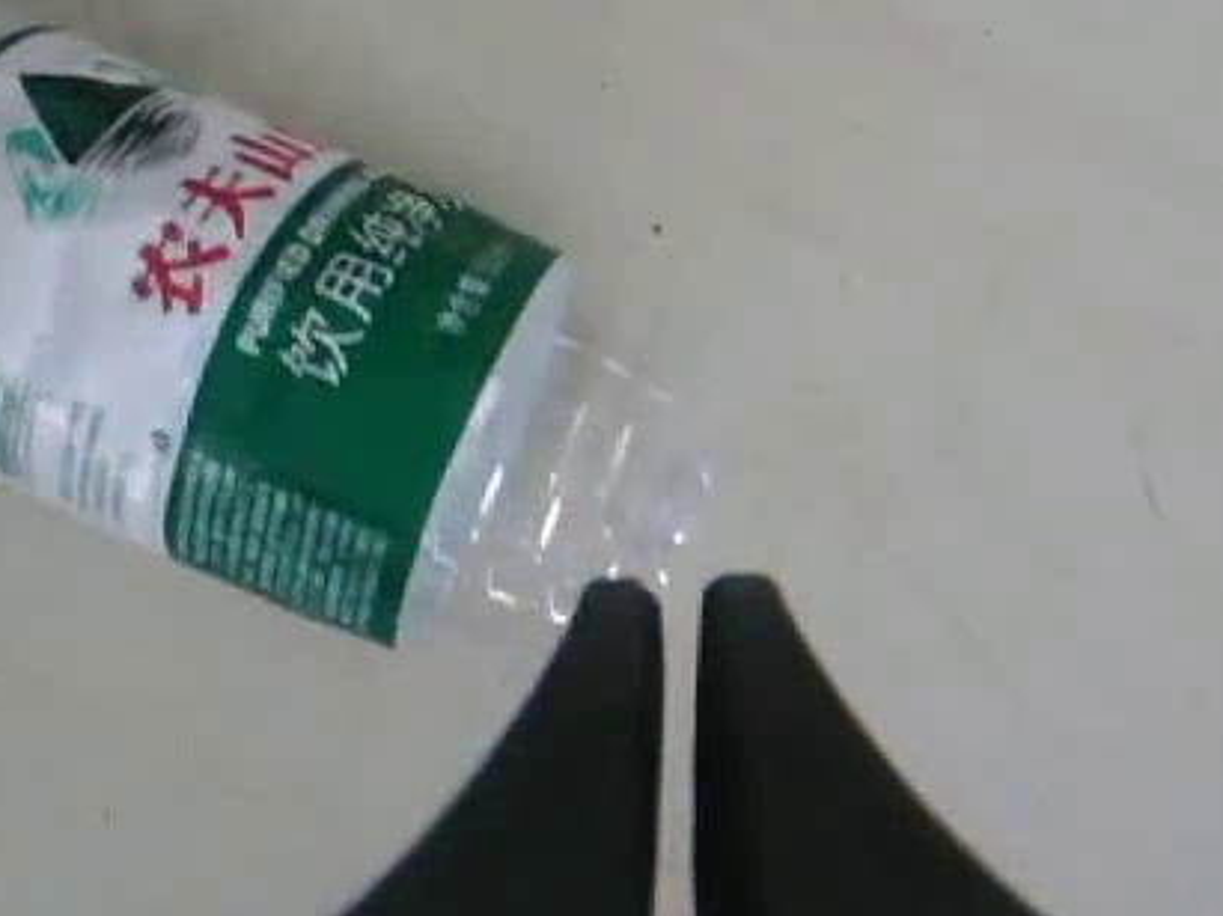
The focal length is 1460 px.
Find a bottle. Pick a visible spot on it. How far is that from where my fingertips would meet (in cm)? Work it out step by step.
Where the fingertips would meet: at (686, 681), depth ≈ 12.0 cm
Bottle: at (263, 355), depth ≈ 22.2 cm
Ahead = object depth - fingertip depth = 22.2 - 12.0 = 10.2 cm
Right of the fingertips ≈ -6.4 cm
Down from the fingertips ≈ -2.2 cm
Straight-line distance = sqrt(ahead^2 + right^2 + down^2) = sqrt(10.2^2 + (-6.4)^2 + (-2.2)^2) = 12.2 cm
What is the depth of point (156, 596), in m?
0.28
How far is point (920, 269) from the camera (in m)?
0.27
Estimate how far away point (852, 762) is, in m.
0.09
